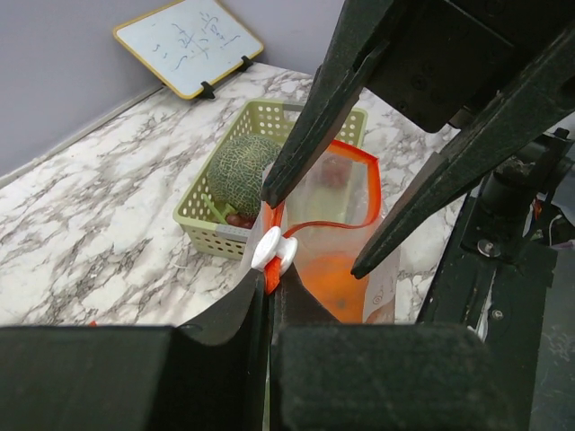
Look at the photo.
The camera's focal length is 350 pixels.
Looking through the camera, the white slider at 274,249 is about 11.7 centimeters away.
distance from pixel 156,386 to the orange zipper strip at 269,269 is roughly 8.8 centimeters
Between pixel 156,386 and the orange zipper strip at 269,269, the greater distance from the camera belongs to the orange zipper strip at 269,269.
